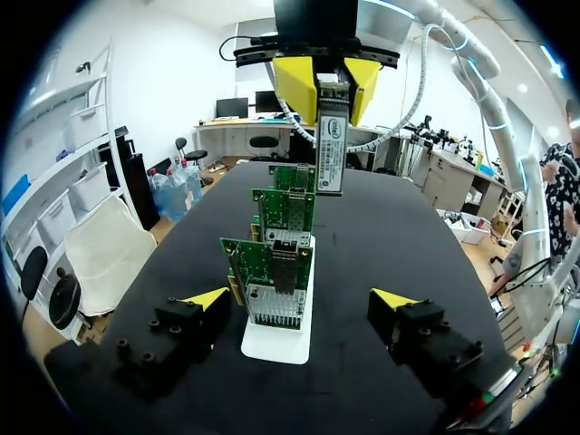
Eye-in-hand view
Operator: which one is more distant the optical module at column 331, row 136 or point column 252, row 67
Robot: Point column 252, row 67 is the more distant one.
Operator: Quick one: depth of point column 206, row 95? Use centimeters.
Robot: Approximately 225.0 centimeters.
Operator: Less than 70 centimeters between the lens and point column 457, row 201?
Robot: nope
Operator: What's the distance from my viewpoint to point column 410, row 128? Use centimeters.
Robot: I'd estimate 190.0 centimeters.
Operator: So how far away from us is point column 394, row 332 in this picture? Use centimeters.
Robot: About 6.8 centimeters.
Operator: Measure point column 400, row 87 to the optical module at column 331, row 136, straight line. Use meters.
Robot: Just about 3.169 meters.
